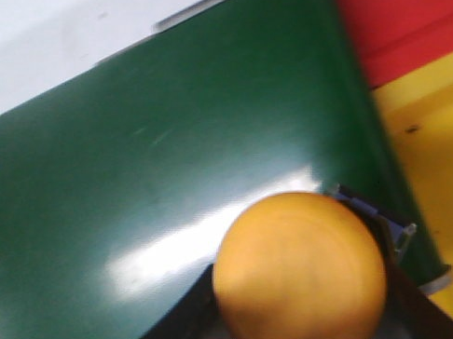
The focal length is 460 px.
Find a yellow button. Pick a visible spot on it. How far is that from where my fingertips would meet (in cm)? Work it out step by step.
Where the fingertips would meet: pixel (306, 296), depth ≈ 11.7 cm
Yellow button: pixel (299, 280), depth ≈ 9.6 cm
Forward = object depth − fingertip depth = 9.6 − 11.7 = -2.1 cm
Right of the fingertips ≈ -0.2 cm
Down from the fingertips ≈ -0.9 cm
Straight-line distance = √(forward² + right² + down²) = √((-2.1)² + (-0.2)² + (-0.9)²) = 2.3 cm
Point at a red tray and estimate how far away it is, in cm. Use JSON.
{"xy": [437, 9], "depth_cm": 25.7}
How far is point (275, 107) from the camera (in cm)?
20.2
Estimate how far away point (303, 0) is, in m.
0.20
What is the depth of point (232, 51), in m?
0.20
